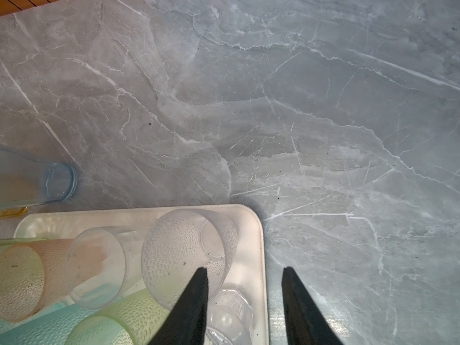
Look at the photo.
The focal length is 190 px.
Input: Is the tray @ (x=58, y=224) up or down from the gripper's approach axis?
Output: The gripper should go down.
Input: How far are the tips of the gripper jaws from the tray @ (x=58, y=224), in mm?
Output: Estimated at 355 mm.
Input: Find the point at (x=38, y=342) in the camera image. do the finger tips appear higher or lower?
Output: In the camera image, the finger tips appear higher than the point at (x=38, y=342).
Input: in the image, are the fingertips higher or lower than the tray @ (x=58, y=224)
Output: In the image, the fingertips appear lower than the tray @ (x=58, y=224).
